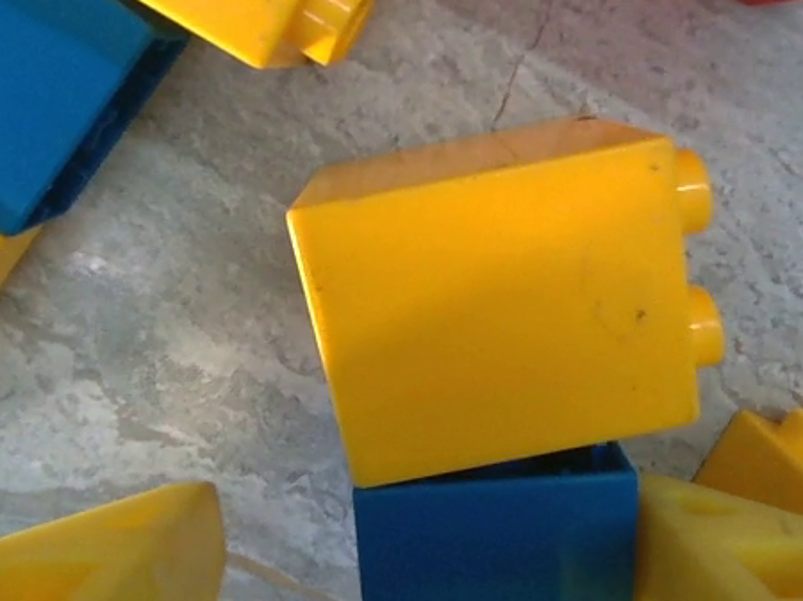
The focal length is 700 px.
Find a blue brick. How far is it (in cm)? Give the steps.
Pixel: (496, 569)
Edge pixels: (359, 559), (634, 559)
Span in pixels = 634 − 359 = 275 px
Real span ≈ 3.2 cm
Distance = focal length × real span / span in pixels = 700 × 3.2 / 275 = 8.1 cm
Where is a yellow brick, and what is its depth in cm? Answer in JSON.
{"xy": [496, 293], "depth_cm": 7.0}
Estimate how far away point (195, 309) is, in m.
0.102
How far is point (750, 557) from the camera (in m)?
0.070
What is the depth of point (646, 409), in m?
0.074
